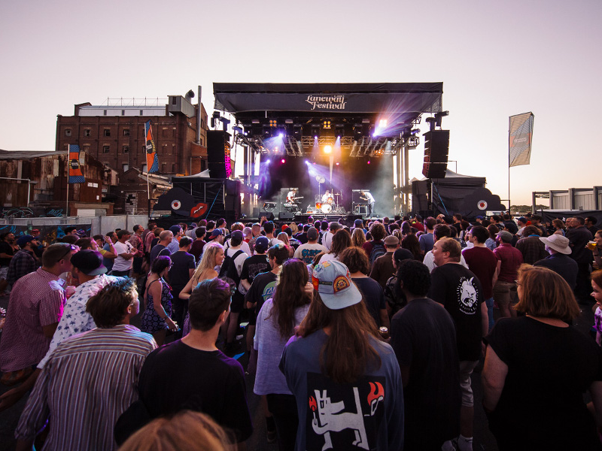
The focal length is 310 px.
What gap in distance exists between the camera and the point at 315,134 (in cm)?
1704

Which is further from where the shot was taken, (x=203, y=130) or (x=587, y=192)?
(x=203, y=130)

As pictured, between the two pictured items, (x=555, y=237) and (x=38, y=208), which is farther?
(x=38, y=208)

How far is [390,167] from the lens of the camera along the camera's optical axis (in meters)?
23.9

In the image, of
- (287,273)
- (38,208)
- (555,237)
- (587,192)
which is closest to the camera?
(287,273)

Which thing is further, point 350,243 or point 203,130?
point 203,130

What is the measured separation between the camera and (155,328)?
359 centimetres

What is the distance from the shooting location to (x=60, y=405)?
1.62 metres

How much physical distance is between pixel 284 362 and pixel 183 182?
47.2ft

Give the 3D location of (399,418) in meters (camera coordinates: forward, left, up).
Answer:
(1.53, -0.49, -0.96)

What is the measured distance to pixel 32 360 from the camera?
276 cm

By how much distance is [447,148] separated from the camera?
43.4 feet

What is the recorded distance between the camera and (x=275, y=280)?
3.08m

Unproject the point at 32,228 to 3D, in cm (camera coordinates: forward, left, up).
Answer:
(972, 807, -8)

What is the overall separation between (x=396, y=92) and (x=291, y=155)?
11601mm

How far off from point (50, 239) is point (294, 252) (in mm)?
8967

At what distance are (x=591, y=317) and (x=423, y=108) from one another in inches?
418

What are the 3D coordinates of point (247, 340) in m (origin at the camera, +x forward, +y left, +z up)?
(3.40, 0.57, -1.24)

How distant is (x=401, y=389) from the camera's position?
1.53 m

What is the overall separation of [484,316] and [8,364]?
4.29 metres

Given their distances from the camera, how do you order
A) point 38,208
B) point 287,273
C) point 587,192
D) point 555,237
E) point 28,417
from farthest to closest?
point 38,208
point 587,192
point 555,237
point 287,273
point 28,417

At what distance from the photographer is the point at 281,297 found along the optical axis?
7.61ft

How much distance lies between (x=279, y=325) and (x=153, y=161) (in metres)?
19.1
